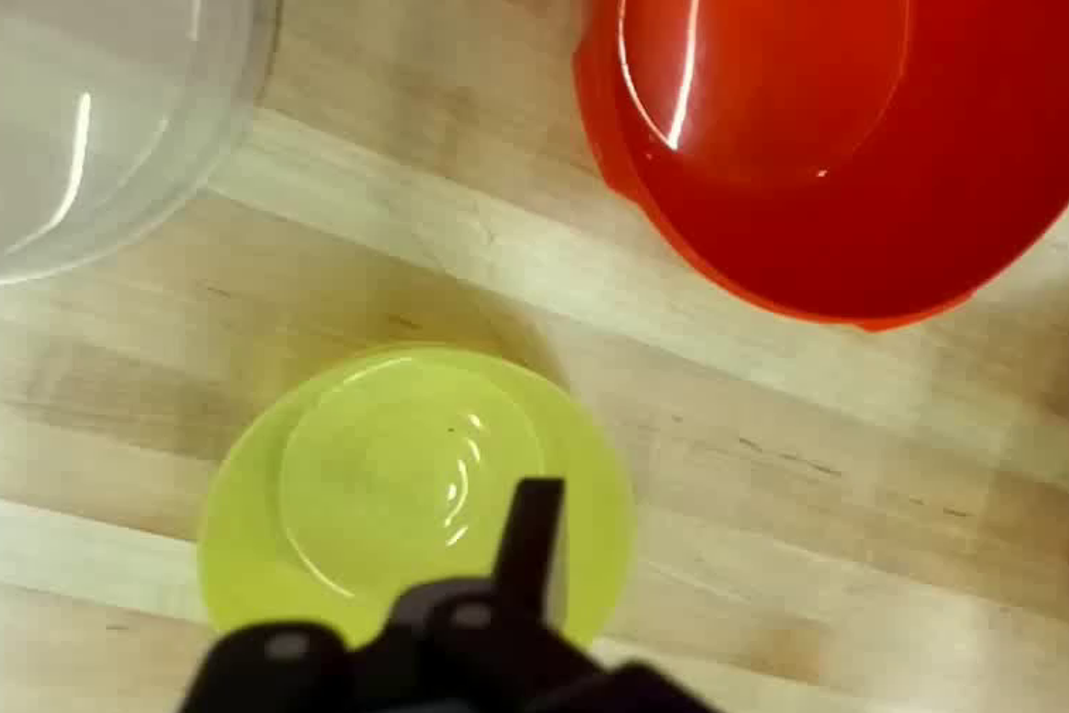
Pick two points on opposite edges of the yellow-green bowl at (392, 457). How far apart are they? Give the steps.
True size: about 11.7 cm
Edge pixels: (208, 493), (630, 495)
Size in the image = sqrt((630 - 208)^2 + (495 - 493)^2) = 422 px
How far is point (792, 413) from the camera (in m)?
0.358
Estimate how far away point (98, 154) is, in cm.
27.1
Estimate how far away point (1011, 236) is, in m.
0.273
